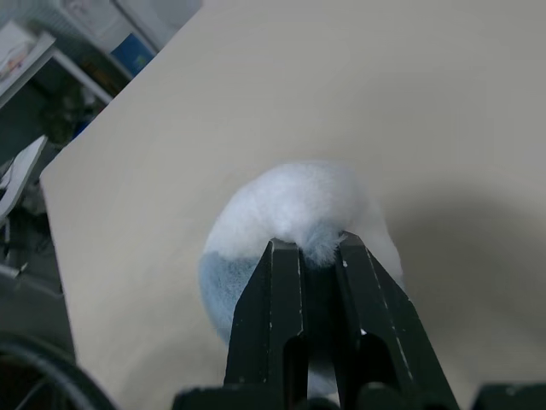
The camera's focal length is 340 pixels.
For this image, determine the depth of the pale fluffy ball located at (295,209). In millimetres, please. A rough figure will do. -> 89
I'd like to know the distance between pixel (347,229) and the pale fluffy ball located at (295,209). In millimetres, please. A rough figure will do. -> 15
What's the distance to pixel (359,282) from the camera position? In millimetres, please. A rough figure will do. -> 70
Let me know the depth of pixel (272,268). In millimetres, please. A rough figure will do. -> 74
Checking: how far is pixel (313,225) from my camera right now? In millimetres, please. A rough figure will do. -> 85
